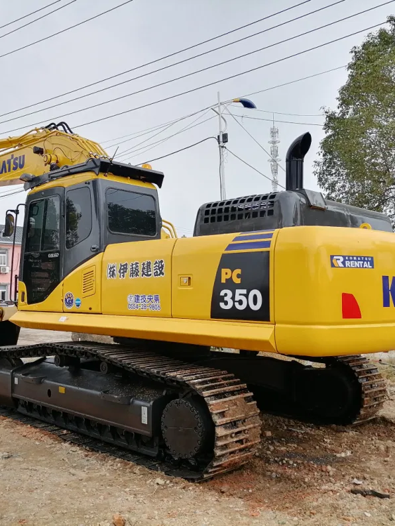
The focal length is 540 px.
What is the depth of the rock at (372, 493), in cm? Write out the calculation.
Edge pixels: (350, 490), (389, 495)
Actual size ~ 29.2 cm
Size in the image = sqrt((389 - 350)**2 + (495 - 490)**2) = 39 px
Distance = focal length * actual size / size in the image = 540 * 29.2 / 39 = 404.3 cm
